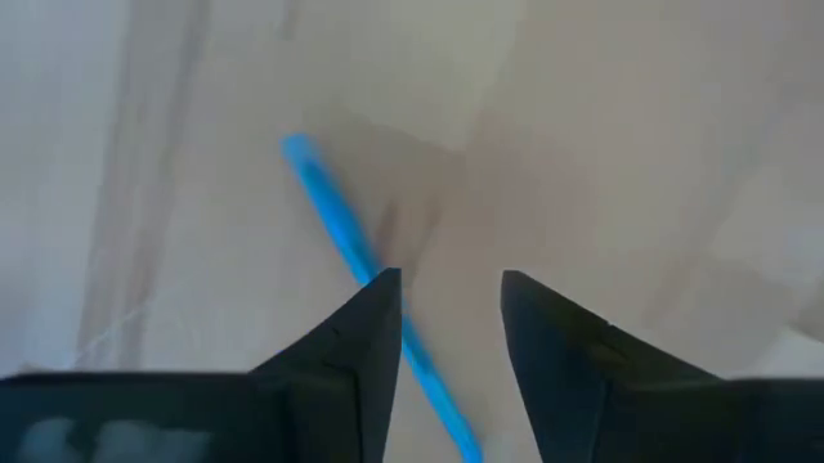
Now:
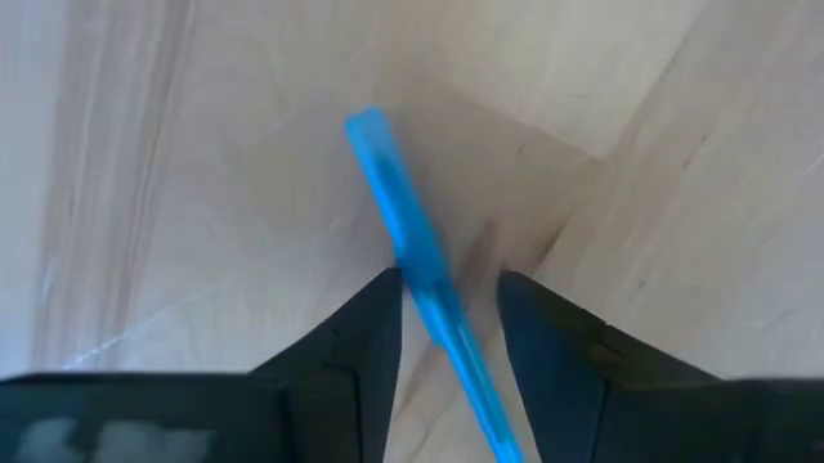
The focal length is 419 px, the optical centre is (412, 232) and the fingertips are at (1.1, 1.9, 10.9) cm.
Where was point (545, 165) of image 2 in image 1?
[420, 160]
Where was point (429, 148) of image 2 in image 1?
[344, 157]
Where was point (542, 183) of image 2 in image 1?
[420, 172]
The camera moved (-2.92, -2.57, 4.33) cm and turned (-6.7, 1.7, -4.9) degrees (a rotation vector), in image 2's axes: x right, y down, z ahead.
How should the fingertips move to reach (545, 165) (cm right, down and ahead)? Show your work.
Same point in image 1: (420, 160)
Lens distortion: small
Corrected for the turn = (420, 160) rotated by (6.7, -1.7, 4.9) degrees = (416, 109)
Disparity in x = 416 − 545 = -129 px
Pixels from centre = 416 − 412 = 4 px
Depth = (focal length × move right − pixels from centre × move ahead) ÷ disparity = (419 × (-2.92) − 4 × 4.33) ÷ (-129) = (-1223.48 − 17.32) ÷ (-129) = -1240.8 ÷ (-129) = 9.6 cm
Right of the camera = (x − centre x) × depth ÷ focal length = (545 − 412) × 9.6 ÷ 419 = 3.0 cm
Down from the camera = (y − centre y) × depth ÷ focal length = (165 − 232) × 9.6 ÷ 419 = -1.5 cm
From the fingertips = (right, down, depth) − fingertips = (3.0, -1.5, 9.6) − (1.1, 1.9, 10.9) = (1.9, -3.4, -1.3) cm
Would closing now pinch that exact spot? no
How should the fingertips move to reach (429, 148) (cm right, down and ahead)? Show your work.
Same point in image 1: (344, 157)
Lens distortion: small
Corrected for the turn = (344, 157) rotated by (6.7, -1.7, 4.9) degrees = (338, 98)
Disparity in x = 338 − 429 = -91 px
Pixels from centre = 338 − 412 = -74 px
Depth = (focal length × move right − pixels from centre × move ahead) ÷ disparity = (419 × (-2.92) − (-74) × 4.33) ÷ (-91) = (-1223.48 − (-320.42)) ÷ (-91) = -903.06 ÷ (-91) = 9.9 cm
Right of the camera = (x − centre x) × depth ÷ focal length = (429 − 412) × 9.9 ÷ 419 = 0.4 cm
Down from the camera = (y − centre y) × depth ÷ focal length = (148 − 232) × 9.9 ÷ 419 = -2.0 cm
From the fingertips = (right, down, depth) − fingertips = (0.4, -2.0, 9.9) − (1.1, 1.9, 10.9) = (-0.7, -3.9, -1.0) cm
Would closing now pinch that exact spot? no
